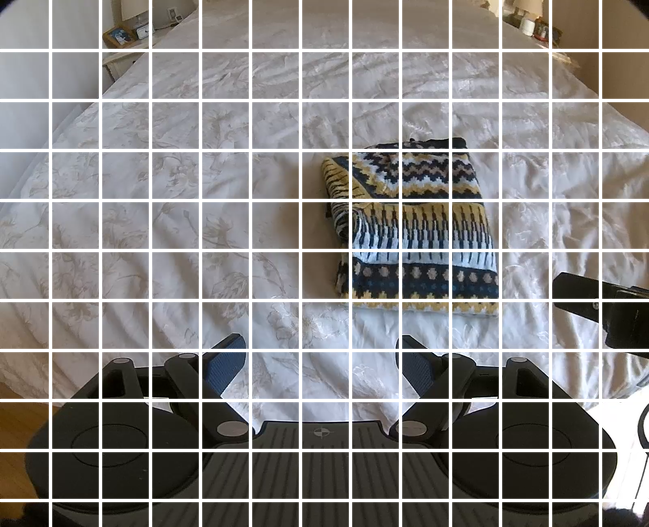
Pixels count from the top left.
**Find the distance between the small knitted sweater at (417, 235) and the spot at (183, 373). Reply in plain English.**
Straight-line distance, the small knitted sweater at (417, 235) to the spot at (183, 373): 28.8 centimeters.

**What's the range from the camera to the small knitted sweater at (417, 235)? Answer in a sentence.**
The depth at the small knitted sweater at (417, 235) is 31.9 centimeters.

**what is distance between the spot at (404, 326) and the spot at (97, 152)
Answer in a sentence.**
The actual distance between the spot at (404, 326) and the spot at (97, 152) is close to 65.7 centimeters.

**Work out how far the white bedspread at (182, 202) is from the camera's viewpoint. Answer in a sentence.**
From where the picture was taken, the white bedspread at (182, 202) is about 39.8 centimeters away.

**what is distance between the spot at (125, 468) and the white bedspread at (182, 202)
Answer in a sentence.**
In the real scene, the spot at (125, 468) and the white bedspread at (182, 202) are separated by 41.6 centimeters, point to point.

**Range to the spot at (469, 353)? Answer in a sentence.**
The image puts the spot at (469, 353) at a depth of 30.4 centimeters.

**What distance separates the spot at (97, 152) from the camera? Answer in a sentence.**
Seen from the camera, the spot at (97, 152) lies at a depth of 46.6 centimeters.

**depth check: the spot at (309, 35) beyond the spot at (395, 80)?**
Yep.

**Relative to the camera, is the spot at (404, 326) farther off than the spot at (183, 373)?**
Yep.

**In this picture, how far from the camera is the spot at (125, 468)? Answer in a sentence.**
From the lens, the spot at (125, 468) is about 4.1 centimeters away.

